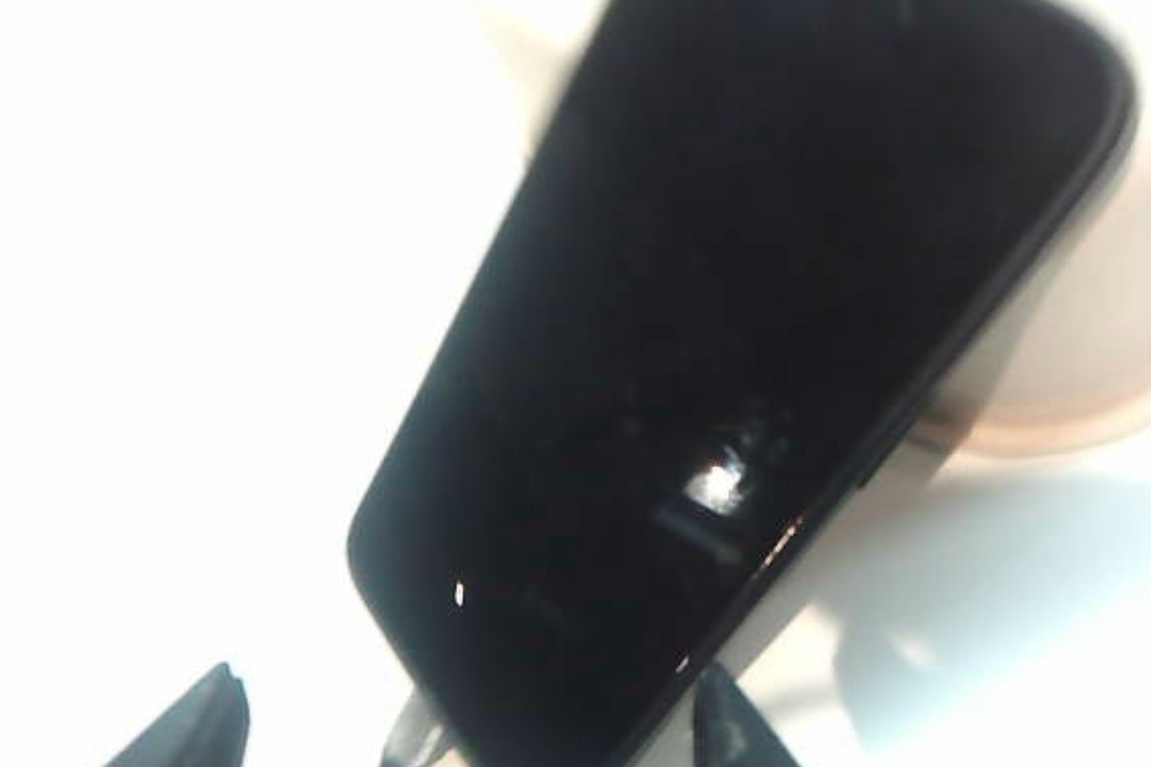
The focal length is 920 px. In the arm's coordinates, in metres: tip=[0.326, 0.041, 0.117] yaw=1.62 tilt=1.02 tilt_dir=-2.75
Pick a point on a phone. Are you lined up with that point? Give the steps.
Phone: at (823, 132)
Going straight down, the gripper lands at: (697, 707)
Offset right in the picture: about 0.036 m
Offset up in the picture: about 0.073 m
Picture right, in the arm's axes = (cos(yaw), sin(yaw)) = (cos(1.62), sin(1.62)) = (-0.049, 0.999)
Picture up, in the arm's axes = (-sin(yaw), cos(yaw)) = (-0.999, -0.049)
Move = offset right * picture right + offset up * picture up = 0.036 * (-0.049, 0.999) + 0.073 * (-0.999, -0.049) = (-0.075, 0.032) m
New position = tip + move = (0.326, 0.041) + (-0.075, 0.032) = (0.251, 0.073) m
Length of the move = sqrt((-0.075)^2 + 0.032^2) = 0.082 m
Lined up (within 0.02 m)? 0.082 >= 0.02, so no
